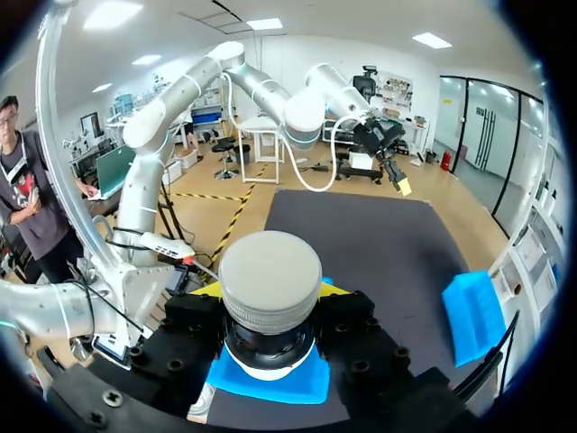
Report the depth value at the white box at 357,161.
237.4 centimetres

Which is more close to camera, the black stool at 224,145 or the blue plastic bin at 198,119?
the black stool

